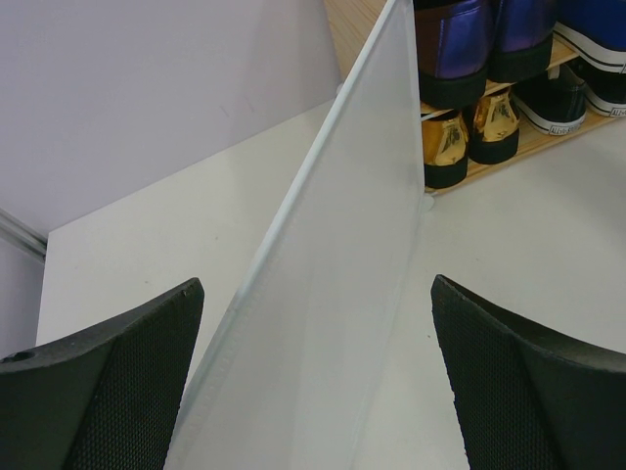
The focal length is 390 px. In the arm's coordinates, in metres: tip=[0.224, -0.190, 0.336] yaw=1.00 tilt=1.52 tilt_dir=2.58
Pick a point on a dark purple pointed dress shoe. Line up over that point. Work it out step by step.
Dark purple pointed dress shoe: at (524, 22)
Spot straight below the gripper: (389, 432)
Gap right in the image ≈ 0.203 m
Gap up in the image ≈ 0.349 m
Image right, in the arm's axes = (cos(yaw), sin(yaw)) = (cos(1.00), sin(1.00)) = (0.540, 0.841)
Image up, in the arm's axes = (-sin(yaw), cos(yaw)) = (-0.841, 0.540)
Move = gap right · image right + gap up · image up = 0.203 · (0.540, 0.841) + 0.349 · (-0.841, 0.540) = (-0.184, 0.359) m
New position = tip + move = (0.224, -0.190) + (-0.184, 0.359) = (0.040, 0.169) m
Distance to move = √((-0.184)² + 0.359²) = 0.403 m
Lined up already (within 0.02 m)? 0.403 ≥ 0.02, so no
